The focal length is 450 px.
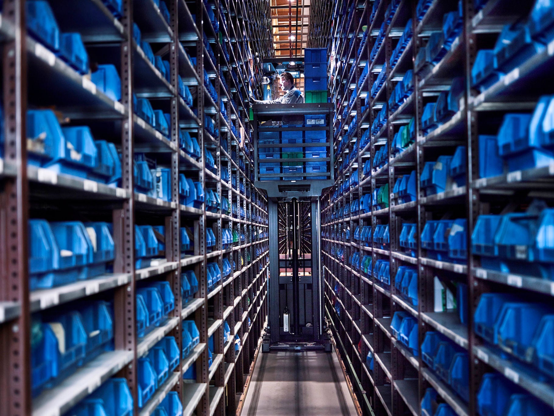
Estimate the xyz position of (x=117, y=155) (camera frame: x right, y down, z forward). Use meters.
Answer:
(-0.77, -0.25, 2.17)

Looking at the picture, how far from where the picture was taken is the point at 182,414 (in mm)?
2807

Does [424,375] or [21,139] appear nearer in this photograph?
[21,139]

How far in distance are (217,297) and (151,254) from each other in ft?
6.10

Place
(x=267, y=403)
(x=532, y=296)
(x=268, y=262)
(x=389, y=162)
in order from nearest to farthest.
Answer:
1. (x=532, y=296)
2. (x=389, y=162)
3. (x=267, y=403)
4. (x=268, y=262)

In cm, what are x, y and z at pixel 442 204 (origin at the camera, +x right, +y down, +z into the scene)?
(111, -3, 302)

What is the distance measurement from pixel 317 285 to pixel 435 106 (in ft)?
20.8

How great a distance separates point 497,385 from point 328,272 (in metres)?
8.90

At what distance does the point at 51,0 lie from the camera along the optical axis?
72.5 inches

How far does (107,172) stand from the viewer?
2024 mm

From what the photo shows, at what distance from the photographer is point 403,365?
3.83m

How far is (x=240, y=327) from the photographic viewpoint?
596cm

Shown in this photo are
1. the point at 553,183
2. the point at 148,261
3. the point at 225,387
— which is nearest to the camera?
the point at 553,183

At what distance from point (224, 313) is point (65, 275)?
3.07 m

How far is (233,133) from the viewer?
5.59m

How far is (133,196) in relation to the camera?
2194 mm

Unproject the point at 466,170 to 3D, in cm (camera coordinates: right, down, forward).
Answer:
(94, -19, 223)

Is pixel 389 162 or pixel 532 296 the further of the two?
pixel 389 162

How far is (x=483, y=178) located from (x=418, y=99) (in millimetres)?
1093

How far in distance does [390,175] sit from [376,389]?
2.11 metres

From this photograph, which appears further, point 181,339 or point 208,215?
point 208,215

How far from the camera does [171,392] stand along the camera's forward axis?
9.11 ft

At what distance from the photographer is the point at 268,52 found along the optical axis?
548 inches
